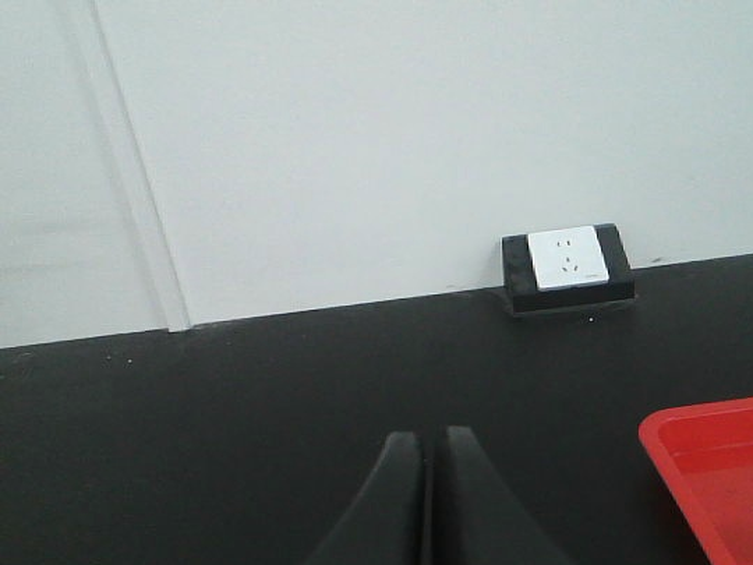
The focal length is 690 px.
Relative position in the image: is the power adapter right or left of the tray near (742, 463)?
left

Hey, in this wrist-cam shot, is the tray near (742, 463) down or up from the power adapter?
down

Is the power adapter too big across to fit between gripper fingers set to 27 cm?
Nope

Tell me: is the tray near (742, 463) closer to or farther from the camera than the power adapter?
closer

